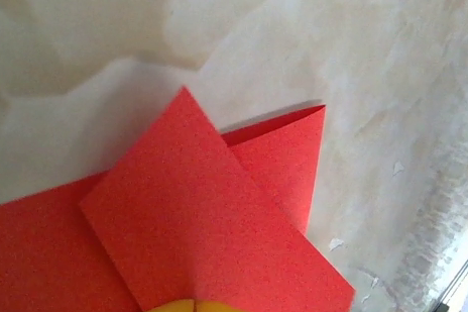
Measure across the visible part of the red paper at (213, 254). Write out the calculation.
Physical size ≈ 3.8 cm
Opposite edges: (149, 308), (274, 204)
Size in pixels = √((274 - 149)² + (308 - 204)²) = 163 px
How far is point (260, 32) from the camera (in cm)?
8.1
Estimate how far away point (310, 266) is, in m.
0.12
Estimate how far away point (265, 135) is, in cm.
9.1
